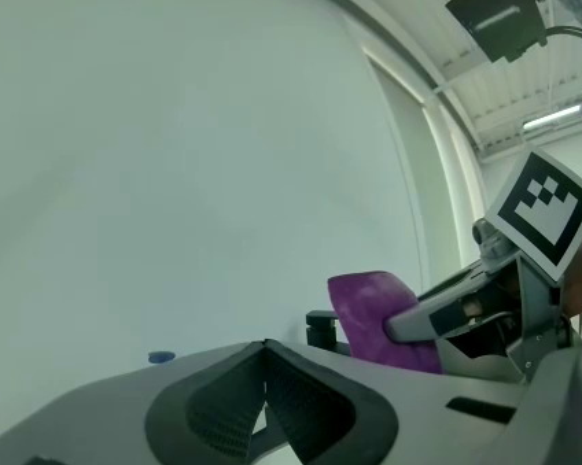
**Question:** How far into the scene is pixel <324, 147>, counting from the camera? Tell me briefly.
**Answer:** About 22.2 inches.

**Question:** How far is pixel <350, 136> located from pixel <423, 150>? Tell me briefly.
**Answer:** roughly 47.4 inches

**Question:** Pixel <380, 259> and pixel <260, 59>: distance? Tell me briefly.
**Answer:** It comes to 27.3 inches.

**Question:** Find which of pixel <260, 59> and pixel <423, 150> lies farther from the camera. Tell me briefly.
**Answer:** Pixel <423, 150>.

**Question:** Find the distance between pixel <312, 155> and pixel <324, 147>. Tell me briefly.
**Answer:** 2.6 inches

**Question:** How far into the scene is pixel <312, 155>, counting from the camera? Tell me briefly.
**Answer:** 20.7 inches.

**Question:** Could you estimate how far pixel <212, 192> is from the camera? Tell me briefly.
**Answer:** Approximately 14.0 inches.

